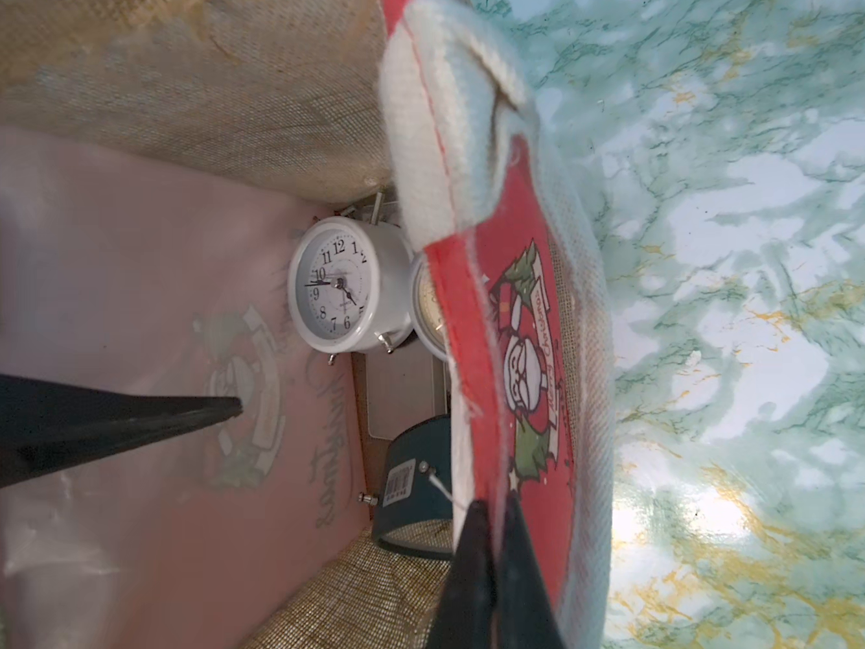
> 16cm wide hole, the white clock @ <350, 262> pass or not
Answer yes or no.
Yes
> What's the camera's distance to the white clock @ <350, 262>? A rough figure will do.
It's roughly 28cm from the lens.
